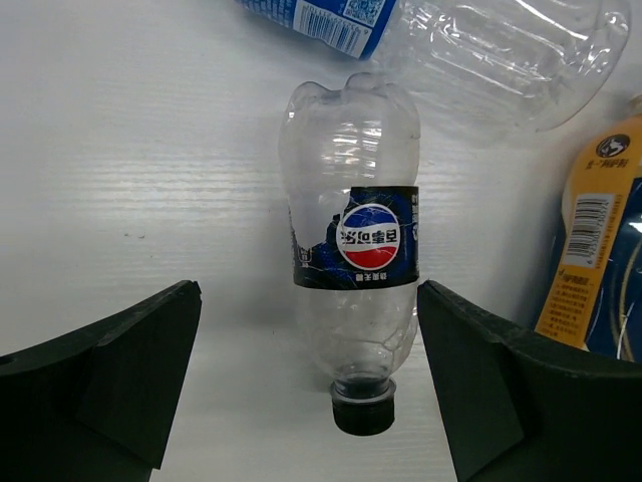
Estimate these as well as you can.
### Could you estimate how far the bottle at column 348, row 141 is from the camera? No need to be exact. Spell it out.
fifteen centimetres

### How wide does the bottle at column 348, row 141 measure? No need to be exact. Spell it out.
five centimetres

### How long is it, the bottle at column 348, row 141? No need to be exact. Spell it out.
seventeen centimetres

